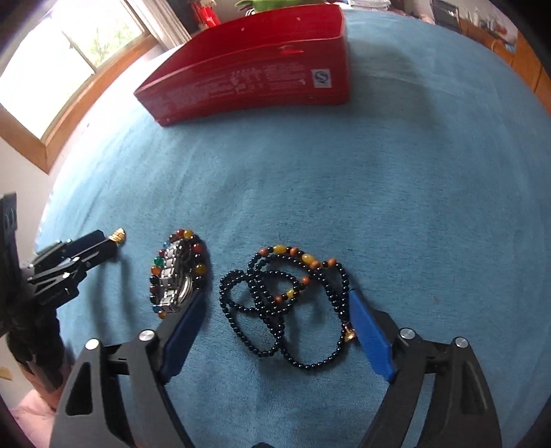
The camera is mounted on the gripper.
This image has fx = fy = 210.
Taking depth into account, the point at column 247, row 83 and the point at column 438, row 224 are 19.4 centimeters apart.
Taking depth into account, the point at column 401, row 202 and the point at column 247, row 362 are 14.4 centimeters apart.
Taking depth into account, the point at column 193, row 128 and the point at column 251, row 89 are 8.2 centimeters apart.
Seen from the camera, the point at column 247, row 362 lies at a depth of 11.5 centimeters.
From where the picture was taken, the point at column 195, row 275 is about 13.9 centimeters away.
The depth at the point at column 251, row 89 is 16.4 centimeters.
